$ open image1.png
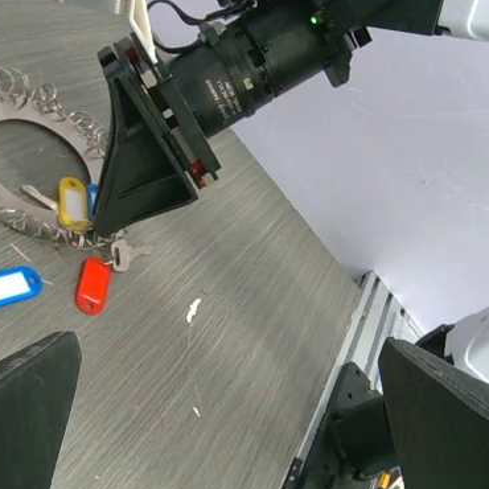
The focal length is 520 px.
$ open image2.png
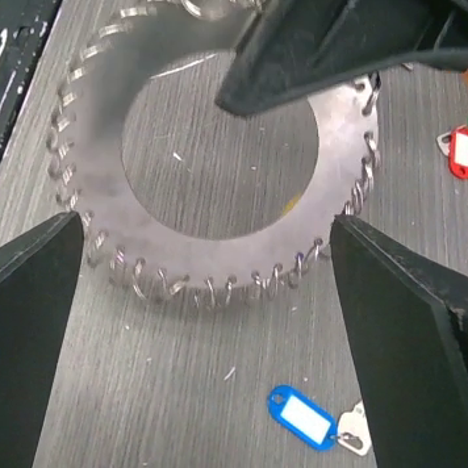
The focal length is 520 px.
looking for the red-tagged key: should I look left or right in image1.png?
left
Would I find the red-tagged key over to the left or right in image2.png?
right
